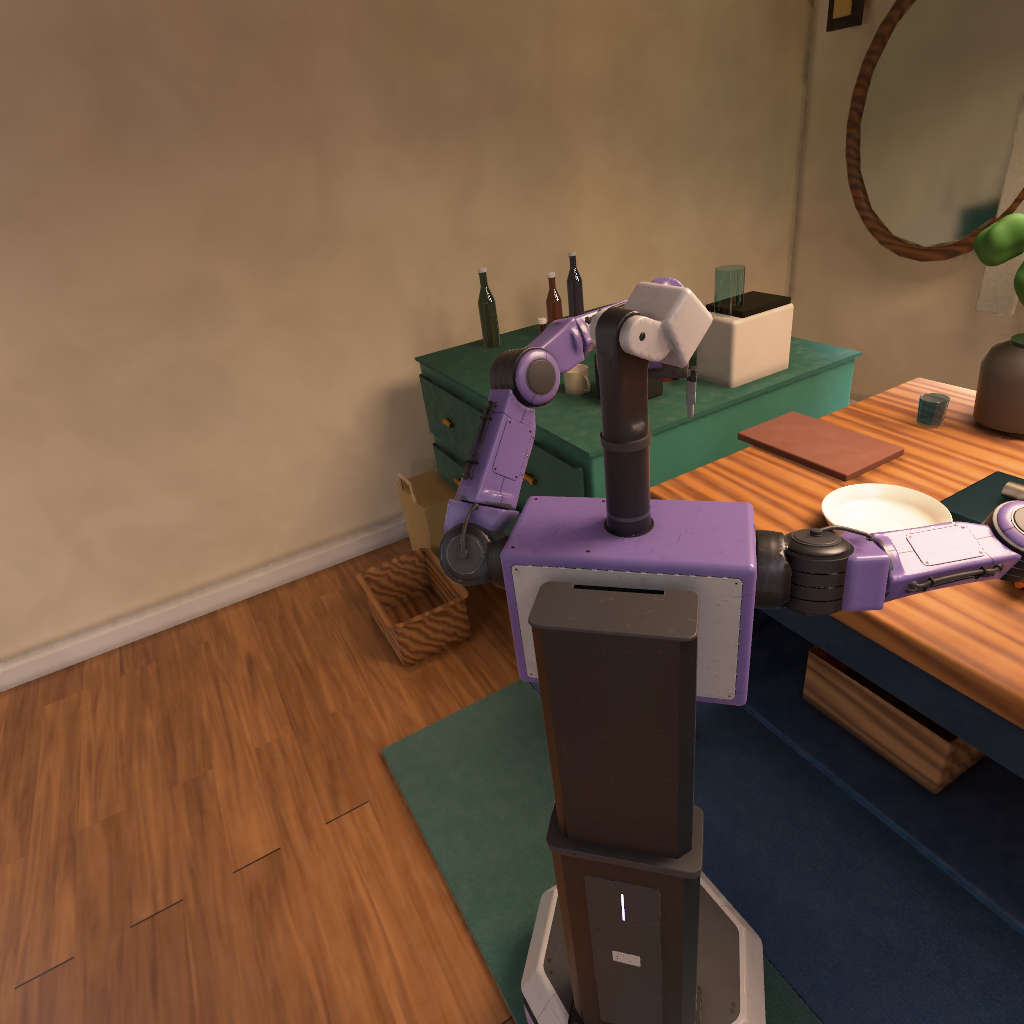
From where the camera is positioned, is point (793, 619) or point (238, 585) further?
point (238, 585)

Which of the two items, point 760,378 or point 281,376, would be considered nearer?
point 760,378

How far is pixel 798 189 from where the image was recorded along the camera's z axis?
394.5 cm

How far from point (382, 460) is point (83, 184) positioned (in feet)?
5.192

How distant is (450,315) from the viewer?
10.453ft

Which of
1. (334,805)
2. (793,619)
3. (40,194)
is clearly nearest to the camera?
(793,619)

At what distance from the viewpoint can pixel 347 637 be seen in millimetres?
2809

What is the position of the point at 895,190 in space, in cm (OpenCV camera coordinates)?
(192.4, -161.3, 331.5)

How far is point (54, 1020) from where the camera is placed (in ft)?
5.414

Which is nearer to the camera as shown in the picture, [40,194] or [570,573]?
[570,573]

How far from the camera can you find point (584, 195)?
328.5 centimetres

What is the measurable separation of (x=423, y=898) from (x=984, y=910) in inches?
55.09

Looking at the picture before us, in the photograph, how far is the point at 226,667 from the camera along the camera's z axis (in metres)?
2.736

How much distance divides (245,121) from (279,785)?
2.405 metres

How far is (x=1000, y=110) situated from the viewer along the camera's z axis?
111.38 inches

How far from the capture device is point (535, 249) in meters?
3.269

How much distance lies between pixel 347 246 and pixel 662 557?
248.8 cm

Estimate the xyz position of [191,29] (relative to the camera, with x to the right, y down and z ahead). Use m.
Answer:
(-1.120, -1.685, 2.309)

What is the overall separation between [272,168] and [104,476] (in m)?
1.416

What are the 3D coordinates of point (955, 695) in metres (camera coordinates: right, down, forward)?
(0.747, 0.309, 1.113)

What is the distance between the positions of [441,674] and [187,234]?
1.952 metres

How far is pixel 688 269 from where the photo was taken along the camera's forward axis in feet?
12.407

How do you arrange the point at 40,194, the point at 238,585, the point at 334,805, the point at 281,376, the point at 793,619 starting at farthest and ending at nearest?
1. the point at 238,585
2. the point at 281,376
3. the point at 40,194
4. the point at 334,805
5. the point at 793,619
